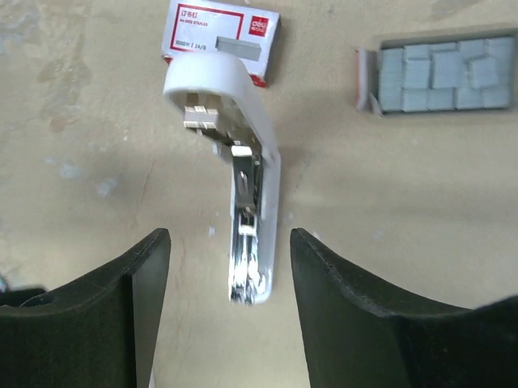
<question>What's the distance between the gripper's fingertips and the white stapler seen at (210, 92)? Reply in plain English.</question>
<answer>The Euclidean distance from the gripper fingertips to the white stapler seen at (210, 92) is 2.4 inches.</answer>
